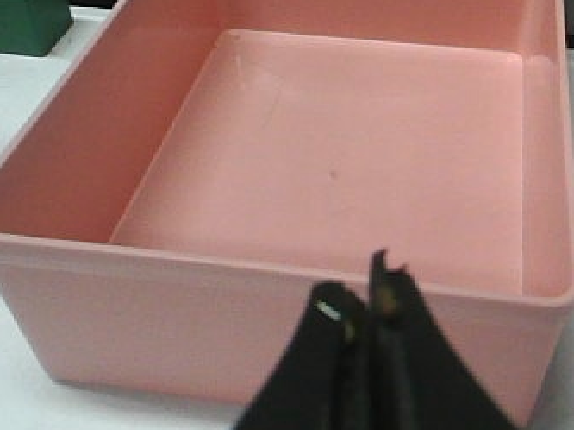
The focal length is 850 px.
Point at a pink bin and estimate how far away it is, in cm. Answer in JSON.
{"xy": [318, 87], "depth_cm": 56.4}
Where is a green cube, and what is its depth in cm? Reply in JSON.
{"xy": [16, 0], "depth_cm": 57.2}
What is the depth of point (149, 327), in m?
0.349
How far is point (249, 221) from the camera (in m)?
0.466
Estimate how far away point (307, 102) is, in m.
0.551
